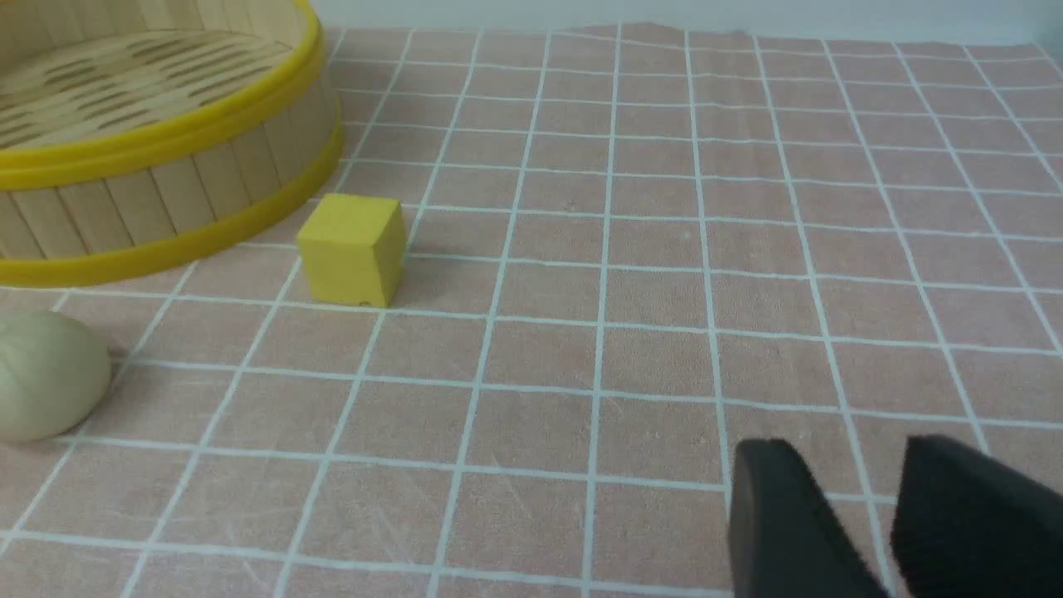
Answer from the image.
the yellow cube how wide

Somewhere near 1.8 inches.

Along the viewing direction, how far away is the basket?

The depth is 12.8 inches.

